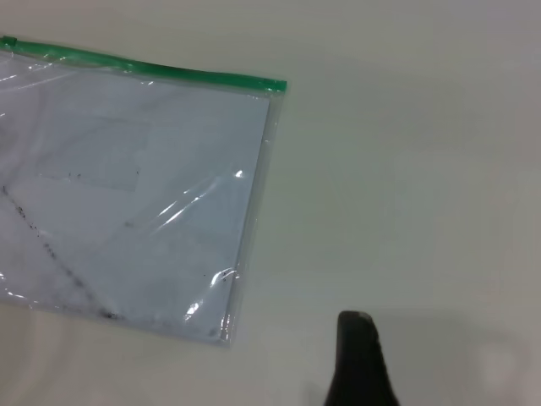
the depth at pixel (21, 221)? Use inches. Round it. -> 18 in
the depth at pixel (439, 321)? Use inches. Round it. -> 16 in
the depth at pixel (57, 205)? Use inches. Round it. -> 18 in
the depth at pixel (172, 228)? Use inches. Round it. -> 18 in
the depth at pixel (324, 223)? Use inches. Round it. -> 17 in
